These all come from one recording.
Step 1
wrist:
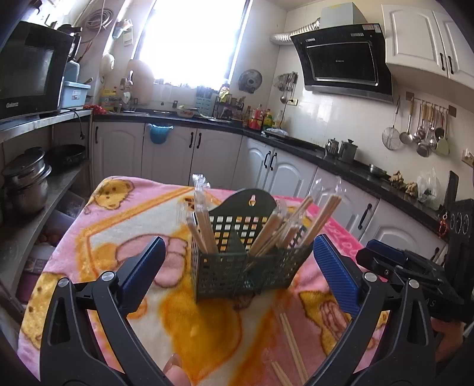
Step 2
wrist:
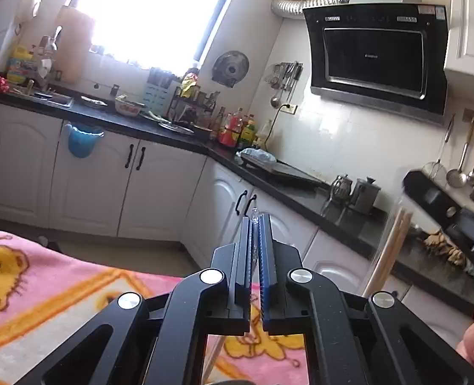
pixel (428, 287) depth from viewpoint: 54.9 cm
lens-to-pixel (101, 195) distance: 123.4 cm
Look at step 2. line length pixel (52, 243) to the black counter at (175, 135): 91.2 cm
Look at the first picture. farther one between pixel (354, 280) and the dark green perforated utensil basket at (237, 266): The dark green perforated utensil basket at (237, 266)
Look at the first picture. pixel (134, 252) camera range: 28.9 cm
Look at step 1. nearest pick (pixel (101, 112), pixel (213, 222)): Pixel (213, 222)
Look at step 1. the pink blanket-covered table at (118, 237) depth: 30.7 cm
